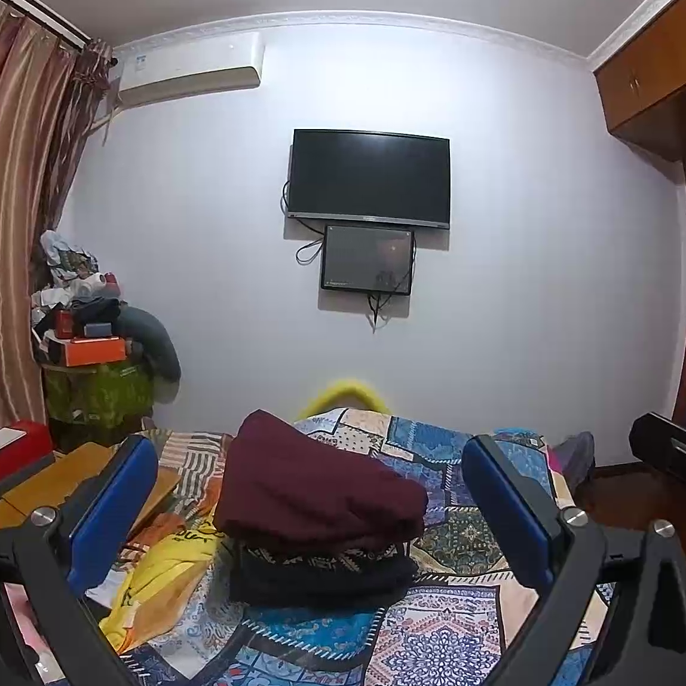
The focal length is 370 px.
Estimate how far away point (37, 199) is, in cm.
132.2
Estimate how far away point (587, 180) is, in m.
1.387
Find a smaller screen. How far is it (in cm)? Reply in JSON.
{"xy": [367, 260], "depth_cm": 155.1}
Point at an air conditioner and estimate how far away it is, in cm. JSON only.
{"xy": [189, 69], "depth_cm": 143.9}
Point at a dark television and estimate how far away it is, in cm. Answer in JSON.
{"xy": [368, 178], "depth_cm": 150.5}
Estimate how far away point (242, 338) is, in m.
1.742
